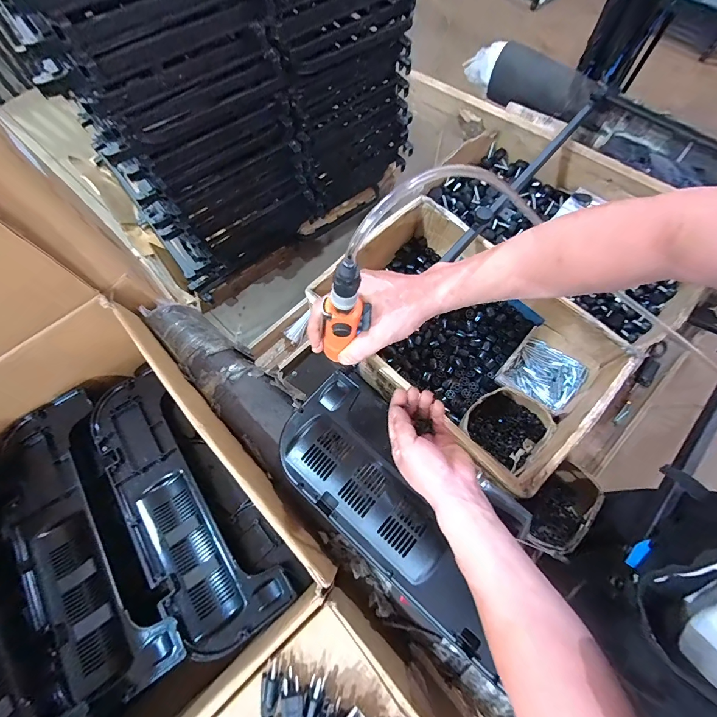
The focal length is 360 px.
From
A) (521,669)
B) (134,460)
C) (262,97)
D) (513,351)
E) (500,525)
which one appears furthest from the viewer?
(262,97)

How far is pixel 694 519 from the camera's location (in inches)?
14.53

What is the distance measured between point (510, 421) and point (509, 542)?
361 mm

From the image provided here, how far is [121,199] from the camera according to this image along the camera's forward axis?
5.450 ft

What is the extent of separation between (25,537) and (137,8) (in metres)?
1.100

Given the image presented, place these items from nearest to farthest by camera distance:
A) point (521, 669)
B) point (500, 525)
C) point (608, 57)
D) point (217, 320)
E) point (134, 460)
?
point (521, 669)
point (500, 525)
point (134, 460)
point (608, 57)
point (217, 320)

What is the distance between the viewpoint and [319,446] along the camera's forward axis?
1.657ft

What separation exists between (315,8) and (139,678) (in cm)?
192.6

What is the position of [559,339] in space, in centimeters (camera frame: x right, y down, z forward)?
(41.3, -3.8, 73.2)

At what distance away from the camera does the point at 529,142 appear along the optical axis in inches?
33.41

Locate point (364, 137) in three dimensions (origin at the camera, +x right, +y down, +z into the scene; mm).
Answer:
(27, -1033, 1669)

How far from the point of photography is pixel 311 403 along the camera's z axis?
0.541m

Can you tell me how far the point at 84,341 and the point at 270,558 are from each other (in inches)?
26.96

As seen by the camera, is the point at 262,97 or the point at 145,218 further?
the point at 145,218

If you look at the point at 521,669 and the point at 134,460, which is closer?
the point at 521,669

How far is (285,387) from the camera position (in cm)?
61.1

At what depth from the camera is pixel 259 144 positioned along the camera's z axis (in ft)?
4.320

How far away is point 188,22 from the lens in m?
0.860

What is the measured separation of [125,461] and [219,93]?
1.010 m

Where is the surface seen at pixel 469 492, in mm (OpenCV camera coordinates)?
(129, 156, 415)

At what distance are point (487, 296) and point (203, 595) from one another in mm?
592

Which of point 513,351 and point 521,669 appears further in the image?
point 513,351

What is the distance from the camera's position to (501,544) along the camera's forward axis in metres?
0.385
